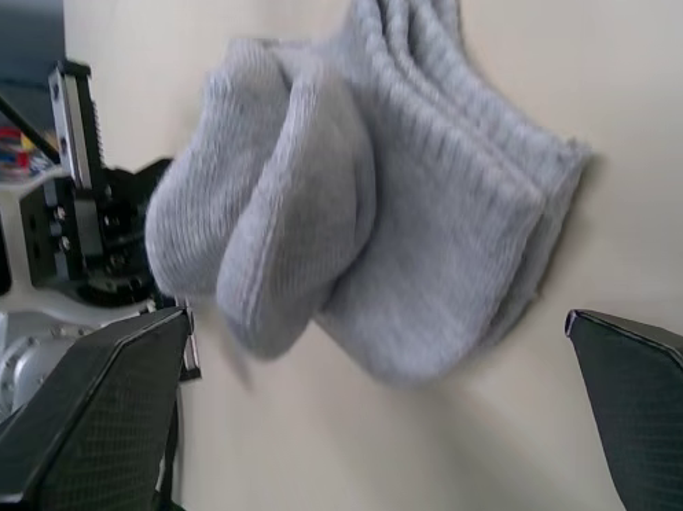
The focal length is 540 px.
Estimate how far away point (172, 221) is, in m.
0.121
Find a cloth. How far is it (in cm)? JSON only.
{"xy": [422, 286], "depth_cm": 12.5}
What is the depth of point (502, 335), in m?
0.115
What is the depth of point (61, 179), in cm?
19.0
